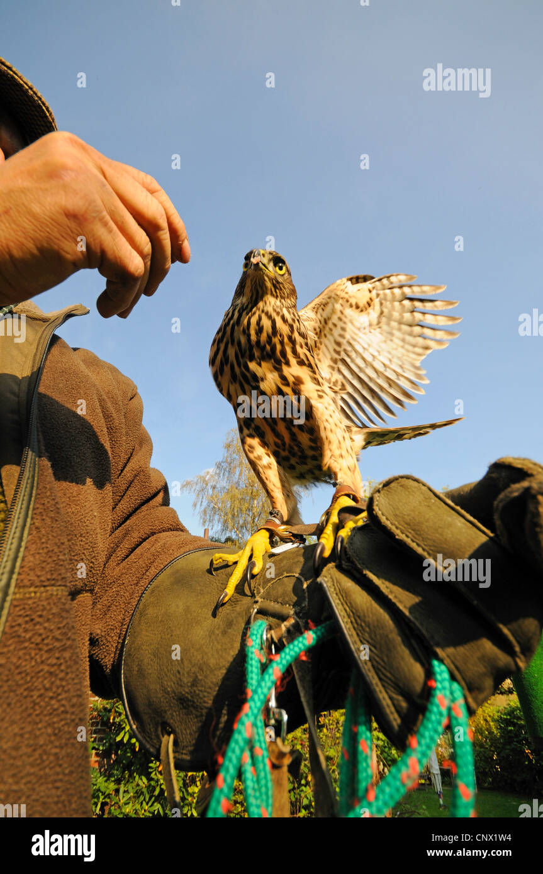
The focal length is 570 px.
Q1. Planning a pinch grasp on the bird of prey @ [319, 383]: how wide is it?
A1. 259 millimetres.

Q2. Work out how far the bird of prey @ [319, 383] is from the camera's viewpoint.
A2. 568 millimetres.

